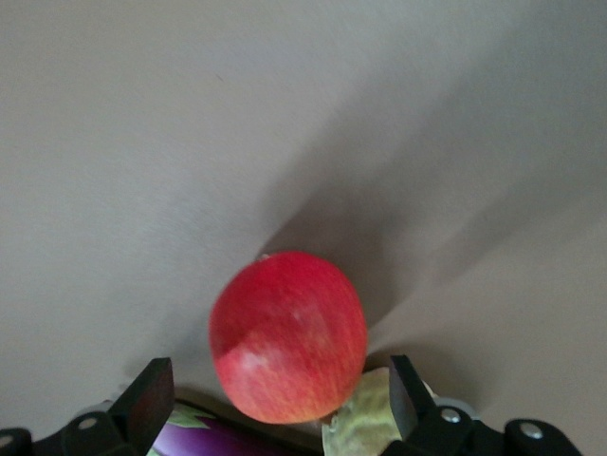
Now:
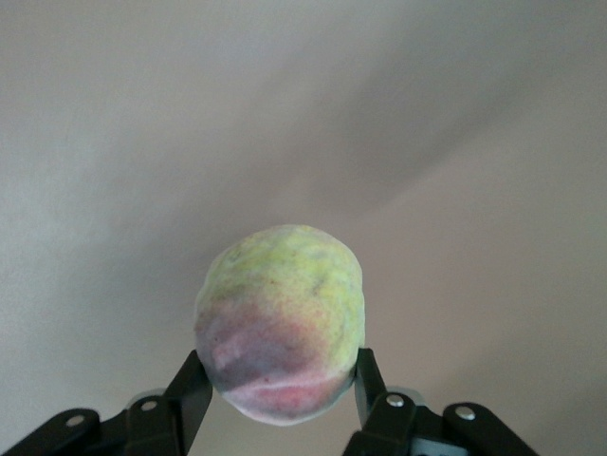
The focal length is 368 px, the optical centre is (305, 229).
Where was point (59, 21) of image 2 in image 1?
out of view
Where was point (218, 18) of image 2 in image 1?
out of view
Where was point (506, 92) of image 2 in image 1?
out of view
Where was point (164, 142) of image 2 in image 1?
[347, 86]
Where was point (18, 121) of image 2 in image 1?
[172, 75]
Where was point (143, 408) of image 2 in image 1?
on the gripper
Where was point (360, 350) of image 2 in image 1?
on the gripper
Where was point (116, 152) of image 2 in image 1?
[283, 106]
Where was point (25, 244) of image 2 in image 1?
[170, 236]
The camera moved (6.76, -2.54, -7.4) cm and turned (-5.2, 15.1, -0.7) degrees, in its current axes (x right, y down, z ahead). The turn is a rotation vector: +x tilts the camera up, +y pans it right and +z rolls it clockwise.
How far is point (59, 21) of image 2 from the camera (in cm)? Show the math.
Same point in image 1: out of view, so can't triangulate
Depth ≈ 20.4 cm
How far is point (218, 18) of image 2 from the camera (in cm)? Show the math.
Same point in image 1: out of view, so can't triangulate
Depth ≈ 21.3 cm
